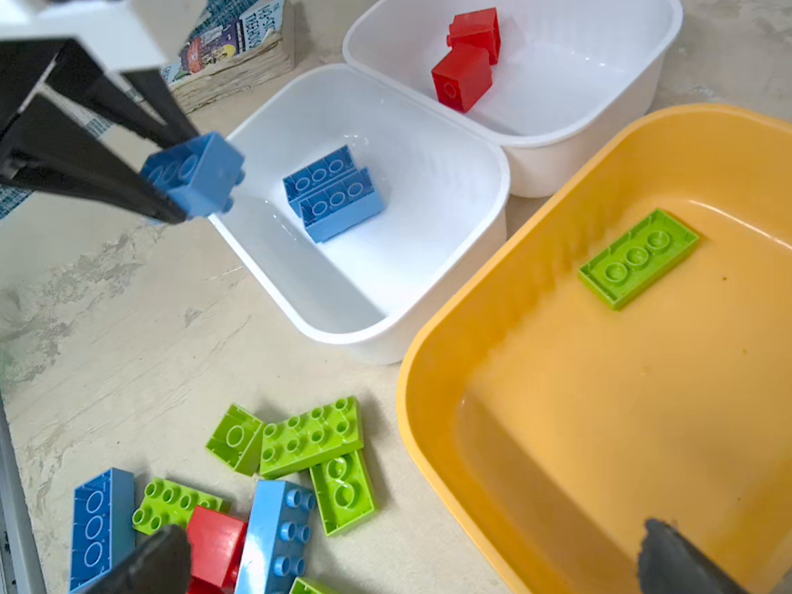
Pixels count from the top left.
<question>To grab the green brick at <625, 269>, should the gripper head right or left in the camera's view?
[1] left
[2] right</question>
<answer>[2] right</answer>
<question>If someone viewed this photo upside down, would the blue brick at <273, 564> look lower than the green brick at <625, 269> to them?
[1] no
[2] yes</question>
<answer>[1] no</answer>
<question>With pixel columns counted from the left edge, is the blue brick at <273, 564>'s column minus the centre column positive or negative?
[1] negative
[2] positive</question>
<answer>[1] negative</answer>
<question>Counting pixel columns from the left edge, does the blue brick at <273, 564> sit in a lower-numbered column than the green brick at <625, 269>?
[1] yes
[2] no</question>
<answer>[1] yes</answer>
